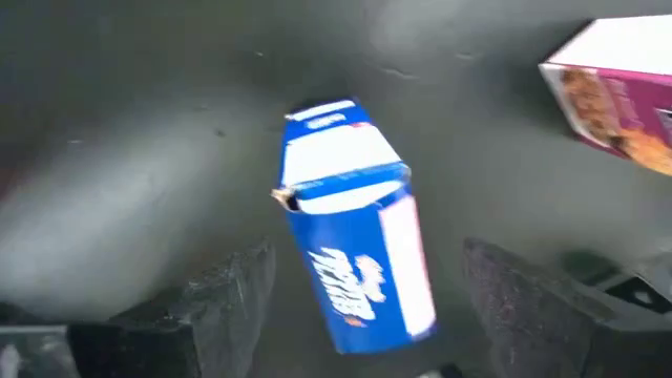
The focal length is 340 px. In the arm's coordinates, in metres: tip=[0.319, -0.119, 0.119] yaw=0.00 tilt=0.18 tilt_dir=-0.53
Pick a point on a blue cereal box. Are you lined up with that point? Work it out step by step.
Blue cereal box: at (343, 194)
Spot straight below the gripper: (370, 251)
Offset right in the picture ≈ -0.009 m
Offset up in the picture ≈ 0.022 m
Picture right, in the arm's axes = (cos(yaw), sin(yaw)) = (cos(0.00), sin(0.00)) = (1.000, 0.000)
Picture up, in the arm's axes = (-sin(yaw), cos(yaw)) = (0.000, 1.000)
Move = offset right × picture right + offset up × picture up = -0.009 × (1.000, 0.000) + 0.022 × (0.000, 1.000) = (-0.009, 0.022) m
New position = tip + move = (0.319, -0.119) + (-0.009, 0.022) = (0.310, -0.097) m
Length of the move = √((-0.009)² + 0.022²) = 0.024 m
Lined up (within 0.02 m)? 0.024 ≥ 0.02, so no
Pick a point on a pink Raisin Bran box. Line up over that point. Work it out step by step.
Pink Raisin Bran box: at (607, 72)
Spot straight below the gripper: (370, 251)
Offset right in the picture ≈ 0.133 m
Offset up in the picture ≈ 0.046 m
Picture right, in the arm's axes = (cos(yaw), sin(yaw)) = (cos(0.00), sin(0.00)) = (1.000, 0.000)
Picture up, in the arm's axes = (-sin(yaw), cos(yaw)) = (0.000, 1.000)
Move = offset right × picture right + offset up × picture up = 0.133 × (1.000, 0.000) + 0.046 × (0.000, 1.000) = (0.133, 0.046) m
New position = tip + move = (0.319, -0.119) + (0.133, 0.046) = (0.452, -0.073) m
Length of the move = √(0.133² + 0.046²) = 0.141 m
Lined up before moving (within 0.02 m)? 0.141 ≥ 0.02, so no
